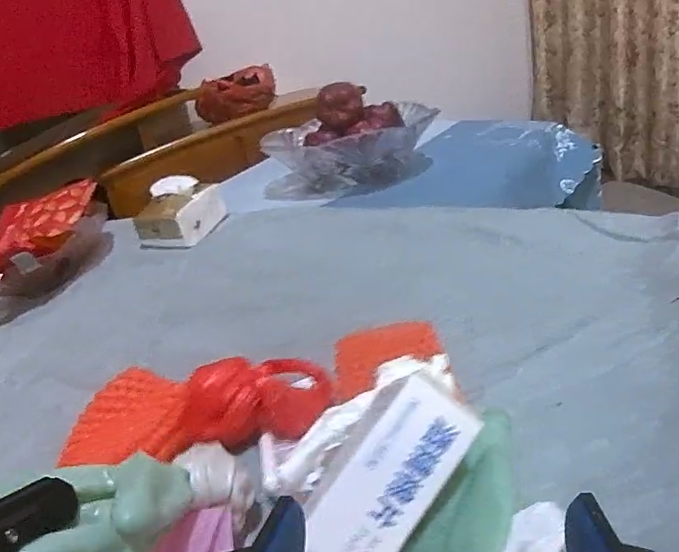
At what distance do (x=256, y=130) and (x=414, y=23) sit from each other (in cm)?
104.0

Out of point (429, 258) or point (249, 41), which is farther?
point (249, 41)

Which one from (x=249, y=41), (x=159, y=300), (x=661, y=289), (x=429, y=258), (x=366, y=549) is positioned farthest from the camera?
(x=249, y=41)

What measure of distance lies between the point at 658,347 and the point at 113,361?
448 millimetres

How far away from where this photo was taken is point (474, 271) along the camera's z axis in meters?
0.405

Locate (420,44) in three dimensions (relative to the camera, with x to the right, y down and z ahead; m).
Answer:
(0.310, -1.042, 2.057)

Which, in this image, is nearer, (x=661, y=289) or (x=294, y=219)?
(x=661, y=289)

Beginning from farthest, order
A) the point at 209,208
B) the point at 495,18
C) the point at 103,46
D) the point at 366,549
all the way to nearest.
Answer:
the point at 495,18 > the point at 103,46 > the point at 209,208 > the point at 366,549

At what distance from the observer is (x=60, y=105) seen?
1238 millimetres

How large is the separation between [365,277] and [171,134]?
4.005ft

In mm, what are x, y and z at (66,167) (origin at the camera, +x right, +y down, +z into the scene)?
(-765, -331, 1237)

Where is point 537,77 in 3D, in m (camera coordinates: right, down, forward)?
(0.968, -1.083, 2.352)

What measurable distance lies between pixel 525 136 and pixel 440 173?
262mm

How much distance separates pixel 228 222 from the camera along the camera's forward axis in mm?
693

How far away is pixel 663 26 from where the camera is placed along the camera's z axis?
5.319 ft

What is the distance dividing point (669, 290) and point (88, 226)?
29.13 inches

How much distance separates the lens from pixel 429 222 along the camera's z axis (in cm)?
49.2

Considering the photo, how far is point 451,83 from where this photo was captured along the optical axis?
2.195 meters

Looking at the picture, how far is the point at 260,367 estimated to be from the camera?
0.950ft

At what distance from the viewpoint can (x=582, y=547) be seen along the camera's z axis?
3.10 inches

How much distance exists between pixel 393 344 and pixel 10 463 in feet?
1.092

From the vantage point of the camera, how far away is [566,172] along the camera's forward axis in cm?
88.4

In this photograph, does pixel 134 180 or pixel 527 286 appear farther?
pixel 134 180
